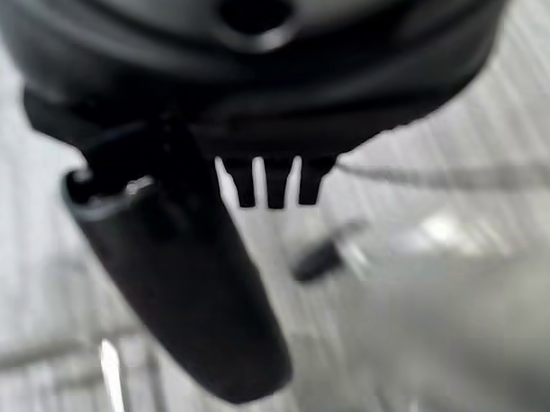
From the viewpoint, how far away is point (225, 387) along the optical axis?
7.0 centimetres

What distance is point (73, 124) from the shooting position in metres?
0.044

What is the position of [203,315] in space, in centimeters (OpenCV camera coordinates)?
(-1.5, 2.3, 5.6)

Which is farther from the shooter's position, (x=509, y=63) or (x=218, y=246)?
(x=509, y=63)

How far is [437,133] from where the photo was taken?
0.608 m

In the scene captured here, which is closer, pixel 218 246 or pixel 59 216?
pixel 218 246

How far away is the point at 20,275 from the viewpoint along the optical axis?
0.611 metres

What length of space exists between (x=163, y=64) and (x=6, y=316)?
2.817 feet

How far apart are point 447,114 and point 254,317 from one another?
703mm

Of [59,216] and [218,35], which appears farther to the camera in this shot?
[59,216]

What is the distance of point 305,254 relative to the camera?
0.625 meters

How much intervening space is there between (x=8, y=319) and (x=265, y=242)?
1.996ft

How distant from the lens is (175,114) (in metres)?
0.048

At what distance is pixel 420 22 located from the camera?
0.147 ft

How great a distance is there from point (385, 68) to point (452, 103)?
0.704 metres

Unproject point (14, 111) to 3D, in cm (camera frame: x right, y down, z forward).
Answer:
(-67.2, -24.5, 70.3)

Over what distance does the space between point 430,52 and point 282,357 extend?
0.080 metres

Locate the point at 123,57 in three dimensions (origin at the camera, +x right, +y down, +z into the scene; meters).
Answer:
(-0.022, -0.022, 0.041)

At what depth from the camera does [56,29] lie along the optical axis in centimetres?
3.9

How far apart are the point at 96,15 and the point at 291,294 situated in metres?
0.629

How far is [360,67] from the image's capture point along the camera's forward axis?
0.047 metres
